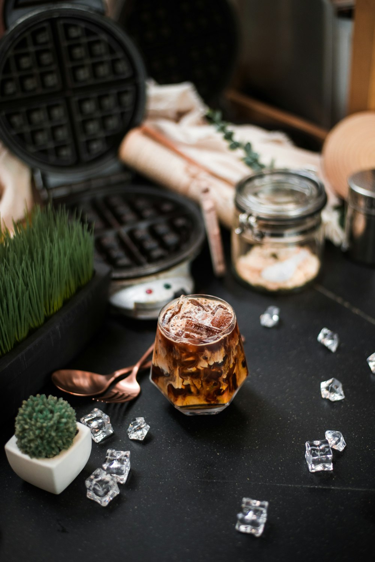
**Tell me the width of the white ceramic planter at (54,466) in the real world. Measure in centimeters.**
Around 6.2 centimeters across.

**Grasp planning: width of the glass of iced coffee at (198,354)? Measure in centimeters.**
Close to 8.0 centimeters.

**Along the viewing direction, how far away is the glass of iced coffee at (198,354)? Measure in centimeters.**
It's 72.3 centimeters away.

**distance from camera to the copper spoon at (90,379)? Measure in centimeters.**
Looks like 81.4 centimeters.

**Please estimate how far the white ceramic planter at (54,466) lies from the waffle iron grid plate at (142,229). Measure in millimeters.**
Roughly 352 millimeters.

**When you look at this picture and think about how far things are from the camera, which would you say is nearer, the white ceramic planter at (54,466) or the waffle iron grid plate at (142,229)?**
Going with the white ceramic planter.

